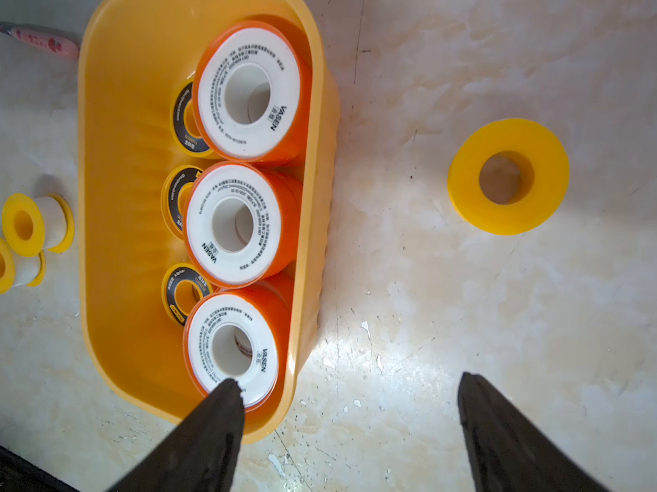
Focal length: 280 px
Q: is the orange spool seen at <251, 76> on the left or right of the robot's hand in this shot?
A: left
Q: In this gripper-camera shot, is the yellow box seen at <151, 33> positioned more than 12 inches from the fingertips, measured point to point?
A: no
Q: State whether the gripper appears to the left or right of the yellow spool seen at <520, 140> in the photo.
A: left
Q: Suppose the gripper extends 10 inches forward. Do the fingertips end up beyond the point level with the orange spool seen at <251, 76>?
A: yes
